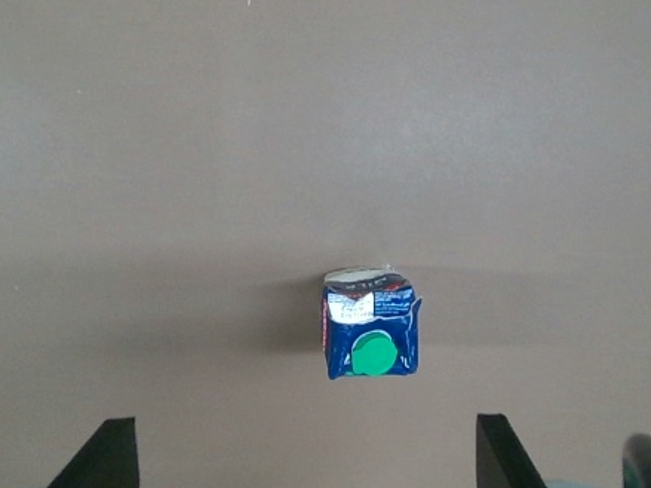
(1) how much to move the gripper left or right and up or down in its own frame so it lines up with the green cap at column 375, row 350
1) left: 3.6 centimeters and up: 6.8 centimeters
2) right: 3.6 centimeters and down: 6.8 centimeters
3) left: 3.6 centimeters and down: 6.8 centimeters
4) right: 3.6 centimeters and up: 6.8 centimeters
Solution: 2
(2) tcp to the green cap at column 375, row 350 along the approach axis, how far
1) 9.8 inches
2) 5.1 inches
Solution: 1
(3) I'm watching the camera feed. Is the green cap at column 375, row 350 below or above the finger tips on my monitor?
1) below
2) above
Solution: 2
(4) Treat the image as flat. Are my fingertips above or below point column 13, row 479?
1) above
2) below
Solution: 1
